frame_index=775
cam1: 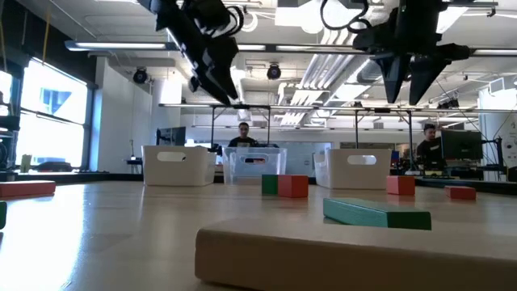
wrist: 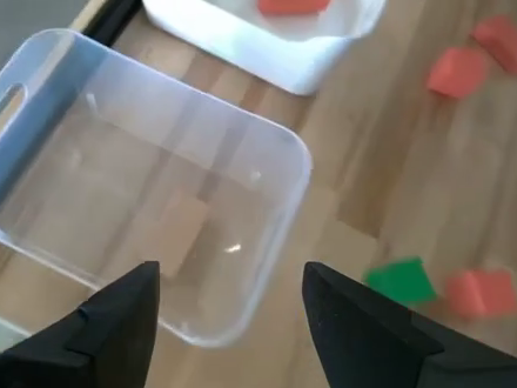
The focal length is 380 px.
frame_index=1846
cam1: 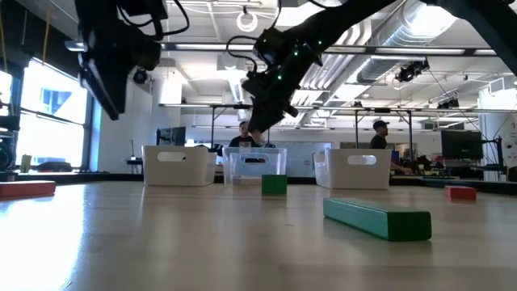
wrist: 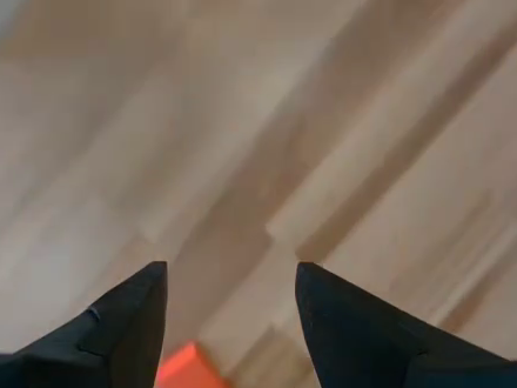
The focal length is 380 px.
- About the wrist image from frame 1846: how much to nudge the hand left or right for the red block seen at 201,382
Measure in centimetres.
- 1.1 centimeters to the left
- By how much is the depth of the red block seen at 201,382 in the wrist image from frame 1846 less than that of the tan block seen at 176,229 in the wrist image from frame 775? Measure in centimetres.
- 6.1 centimeters
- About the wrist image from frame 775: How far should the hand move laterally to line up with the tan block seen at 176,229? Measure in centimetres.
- 3.0 centimeters to the left
